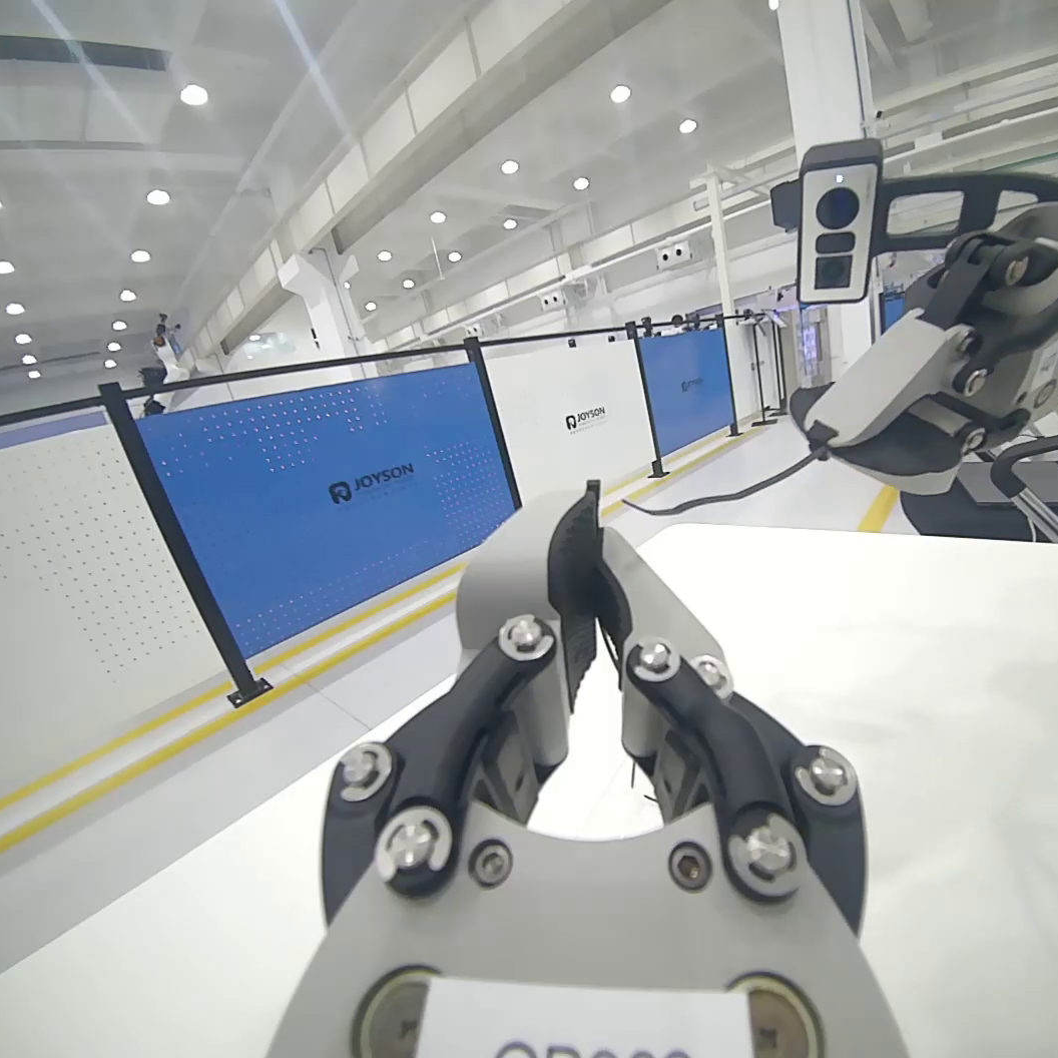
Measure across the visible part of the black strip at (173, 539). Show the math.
Actual span ≈ 119.1 cm
Edge pixels: (99, 389), (252, 697)
Span in the image = √((252 - 99)² + (697 - 389)²) = 344 px
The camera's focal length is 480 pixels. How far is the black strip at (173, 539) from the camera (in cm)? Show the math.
Depth = focal length · actual span / span in the image = 480 · 119.1 / 344 = 166.2 cm
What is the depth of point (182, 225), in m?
4.15
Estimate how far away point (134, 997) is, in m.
0.24
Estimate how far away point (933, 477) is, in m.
0.14
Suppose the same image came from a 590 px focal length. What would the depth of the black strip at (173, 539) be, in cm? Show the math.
Depth = focal length · actual span / span in the image = 590 · 119.1 / 344 = 204.3 cm
